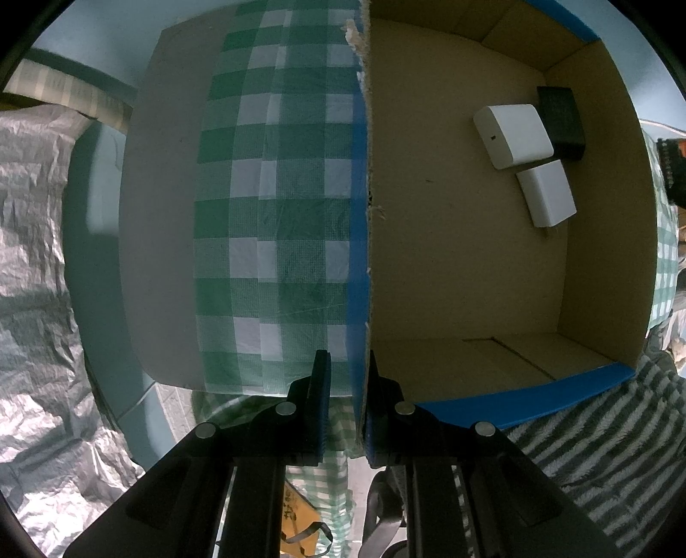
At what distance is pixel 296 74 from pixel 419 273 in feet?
0.63

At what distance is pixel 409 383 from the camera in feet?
0.48

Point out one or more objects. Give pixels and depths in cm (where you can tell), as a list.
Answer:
- white adapters [512, 134]: 14.5 cm
- black adapter [561, 116]

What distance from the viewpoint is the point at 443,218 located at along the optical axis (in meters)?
0.19

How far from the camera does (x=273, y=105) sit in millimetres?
164

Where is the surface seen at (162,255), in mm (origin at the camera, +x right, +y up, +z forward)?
(-148, 27, 178)

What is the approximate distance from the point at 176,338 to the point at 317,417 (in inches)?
6.89

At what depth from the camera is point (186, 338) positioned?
0.19 metres

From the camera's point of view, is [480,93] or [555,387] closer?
[555,387]

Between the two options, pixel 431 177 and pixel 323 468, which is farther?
pixel 323 468

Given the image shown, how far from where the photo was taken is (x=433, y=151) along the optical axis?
176mm

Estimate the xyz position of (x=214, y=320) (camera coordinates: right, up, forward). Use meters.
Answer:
(-0.102, -0.026, 0.190)

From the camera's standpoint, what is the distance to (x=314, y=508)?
676 mm

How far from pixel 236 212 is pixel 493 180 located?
207 mm

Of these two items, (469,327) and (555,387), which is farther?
(469,327)

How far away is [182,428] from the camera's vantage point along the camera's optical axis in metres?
0.59

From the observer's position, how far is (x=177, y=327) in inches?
7.45

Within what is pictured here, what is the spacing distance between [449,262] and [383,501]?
0.56m
